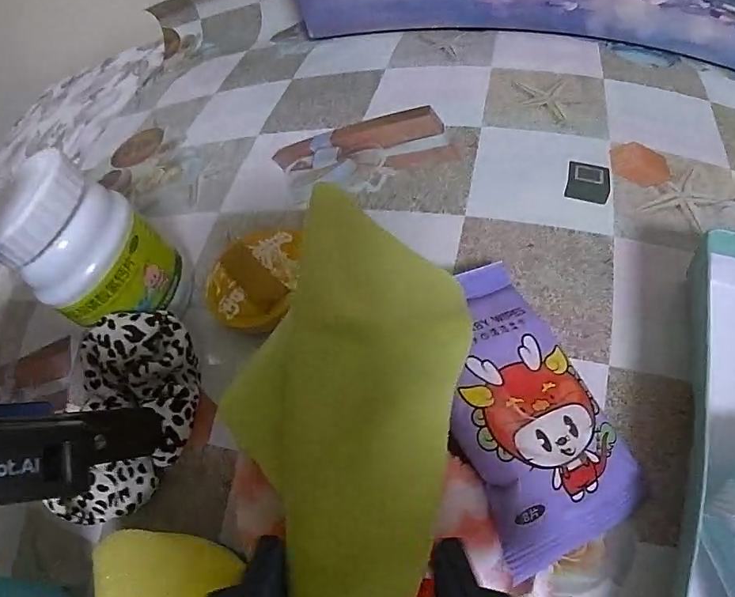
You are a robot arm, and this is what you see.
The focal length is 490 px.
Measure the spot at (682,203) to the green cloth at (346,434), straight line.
Somewhere around 19.0 cm.
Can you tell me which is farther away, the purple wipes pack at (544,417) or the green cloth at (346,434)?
The purple wipes pack is the farther one.
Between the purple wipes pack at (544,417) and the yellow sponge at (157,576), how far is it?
About 12.9 cm apart.
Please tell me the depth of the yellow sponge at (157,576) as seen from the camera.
Around 12.1 cm.
